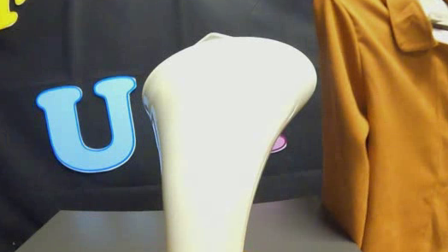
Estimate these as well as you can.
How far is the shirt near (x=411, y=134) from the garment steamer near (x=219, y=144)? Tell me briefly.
Approximately 13.2 inches.
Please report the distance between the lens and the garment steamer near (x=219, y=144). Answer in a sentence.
That's 4.9 inches.
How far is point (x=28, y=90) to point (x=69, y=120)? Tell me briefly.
Estimated: 7.6 inches.
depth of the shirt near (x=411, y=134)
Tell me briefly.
About 13.0 inches from the camera.
